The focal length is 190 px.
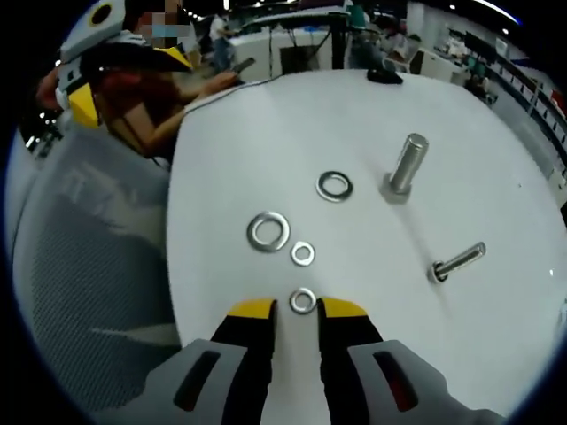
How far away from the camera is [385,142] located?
0.205 meters

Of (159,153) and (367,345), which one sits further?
(159,153)

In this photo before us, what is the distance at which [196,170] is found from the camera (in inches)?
8.19

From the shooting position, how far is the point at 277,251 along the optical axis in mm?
148

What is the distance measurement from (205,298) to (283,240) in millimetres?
82

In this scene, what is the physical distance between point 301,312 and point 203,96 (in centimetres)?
63.9

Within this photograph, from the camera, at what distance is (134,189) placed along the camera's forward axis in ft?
0.536

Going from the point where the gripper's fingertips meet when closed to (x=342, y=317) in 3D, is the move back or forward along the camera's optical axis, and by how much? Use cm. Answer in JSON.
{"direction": "back", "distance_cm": 4.6}

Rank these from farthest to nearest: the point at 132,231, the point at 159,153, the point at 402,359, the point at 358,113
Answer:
the point at 159,153, the point at 358,113, the point at 132,231, the point at 402,359

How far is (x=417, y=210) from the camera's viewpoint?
0.505ft

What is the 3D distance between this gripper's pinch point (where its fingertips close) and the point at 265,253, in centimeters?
4.6

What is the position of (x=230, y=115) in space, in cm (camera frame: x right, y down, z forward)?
(-9.9, -16.8, 27.1)

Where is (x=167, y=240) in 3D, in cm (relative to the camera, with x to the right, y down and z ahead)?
(-12.4, 2.4, 16.2)

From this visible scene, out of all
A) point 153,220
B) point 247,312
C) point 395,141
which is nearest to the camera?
point 247,312

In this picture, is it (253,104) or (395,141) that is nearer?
(395,141)

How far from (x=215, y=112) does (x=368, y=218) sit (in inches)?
12.07

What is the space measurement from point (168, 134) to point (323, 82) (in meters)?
0.424

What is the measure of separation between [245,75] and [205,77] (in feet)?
7.826

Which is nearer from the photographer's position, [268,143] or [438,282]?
[438,282]

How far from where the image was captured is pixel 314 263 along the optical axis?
14.0 centimetres

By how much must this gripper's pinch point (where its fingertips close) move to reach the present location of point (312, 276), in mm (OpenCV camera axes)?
(13, -17, 10)

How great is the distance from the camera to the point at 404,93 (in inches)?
11.74

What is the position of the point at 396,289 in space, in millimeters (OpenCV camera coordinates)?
(83, 57, 122)

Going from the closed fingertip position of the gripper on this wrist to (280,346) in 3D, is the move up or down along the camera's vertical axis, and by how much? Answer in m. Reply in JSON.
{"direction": "down", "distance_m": 0.031}

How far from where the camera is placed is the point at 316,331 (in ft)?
0.374

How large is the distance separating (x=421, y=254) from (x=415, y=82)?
549mm

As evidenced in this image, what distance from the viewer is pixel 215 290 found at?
13.5 cm
